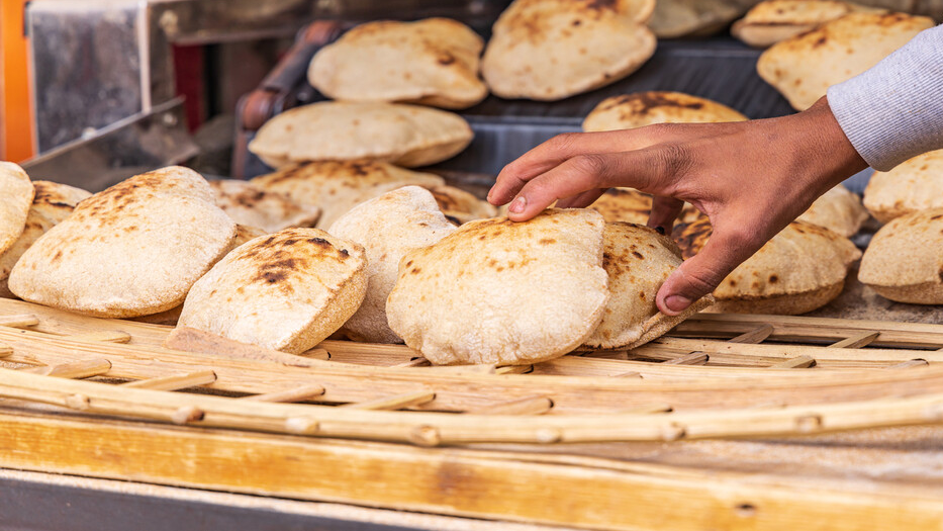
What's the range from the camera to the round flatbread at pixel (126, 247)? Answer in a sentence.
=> The camera is 88.6 cm from the round flatbread at pixel (126, 247).
